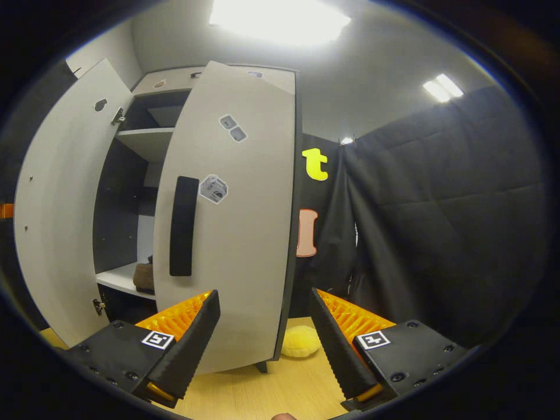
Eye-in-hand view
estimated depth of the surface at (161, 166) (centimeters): 60
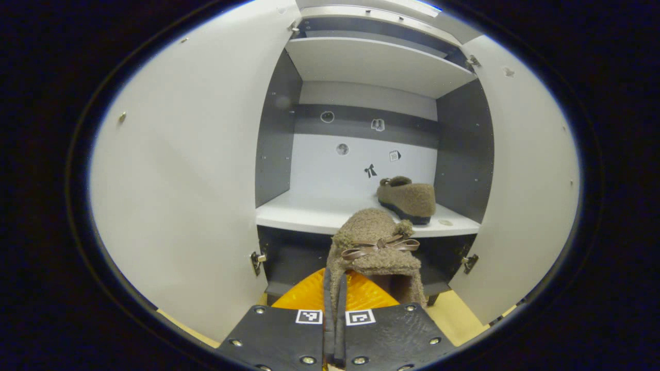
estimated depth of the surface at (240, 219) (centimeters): 24
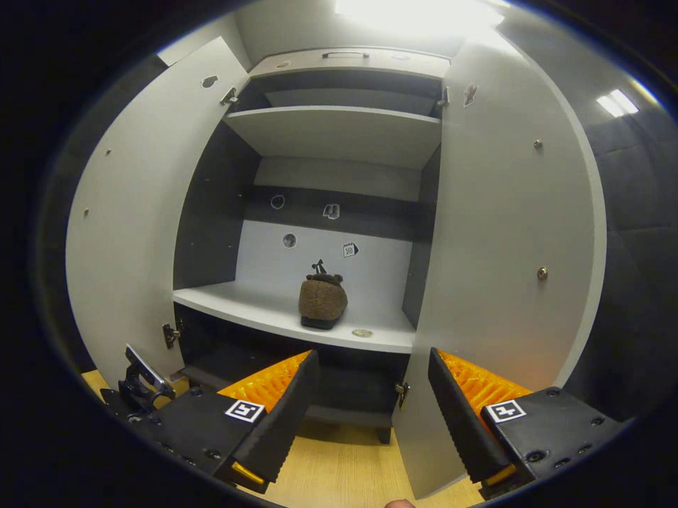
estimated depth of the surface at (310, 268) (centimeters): 64
